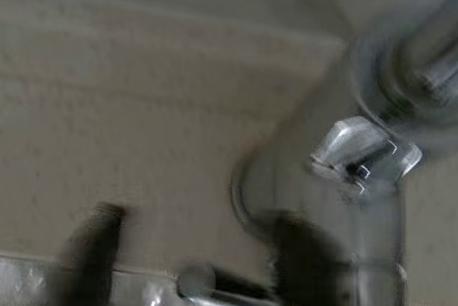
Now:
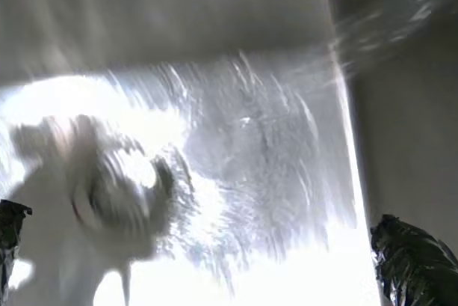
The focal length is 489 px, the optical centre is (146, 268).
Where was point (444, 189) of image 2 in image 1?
out of view
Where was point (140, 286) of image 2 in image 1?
out of view
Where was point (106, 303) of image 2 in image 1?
out of view
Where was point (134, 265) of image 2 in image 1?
out of view
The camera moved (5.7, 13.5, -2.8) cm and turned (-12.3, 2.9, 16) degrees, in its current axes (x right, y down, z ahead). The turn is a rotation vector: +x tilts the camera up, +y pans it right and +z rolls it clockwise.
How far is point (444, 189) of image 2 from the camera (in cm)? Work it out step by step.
Same point in image 1: out of view, so can't triangulate
Depth ≈ 38.4 cm
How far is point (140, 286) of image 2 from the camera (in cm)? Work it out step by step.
Same point in image 1: out of view, so can't triangulate
Depth ≈ 47.4 cm
